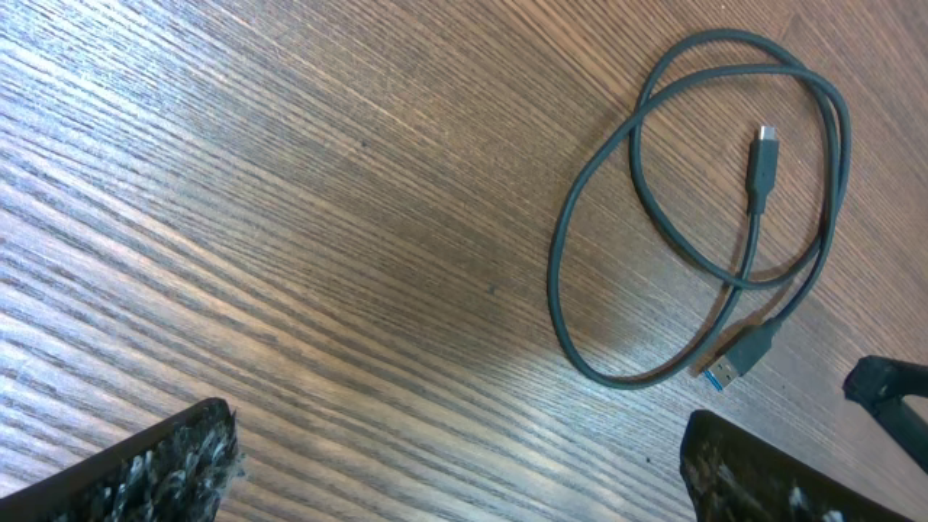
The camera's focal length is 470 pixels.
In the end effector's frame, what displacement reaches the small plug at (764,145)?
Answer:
140 millimeters to the right, 25 millimeters up and 149 millimeters forward
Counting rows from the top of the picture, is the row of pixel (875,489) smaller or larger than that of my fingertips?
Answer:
larger
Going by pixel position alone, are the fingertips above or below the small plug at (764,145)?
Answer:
below
